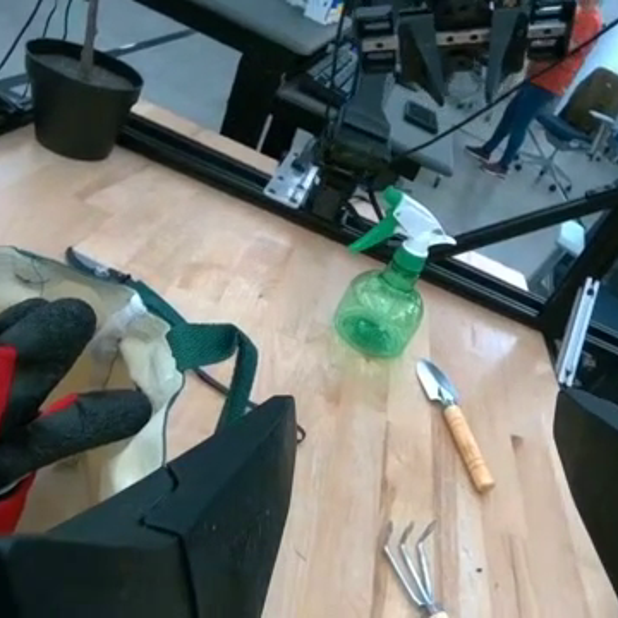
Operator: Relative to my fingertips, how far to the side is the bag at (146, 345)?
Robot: left: 12.5 cm
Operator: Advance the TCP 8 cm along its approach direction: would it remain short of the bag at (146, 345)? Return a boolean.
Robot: true
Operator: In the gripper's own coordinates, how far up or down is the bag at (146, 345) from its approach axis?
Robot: down: 5.7 cm
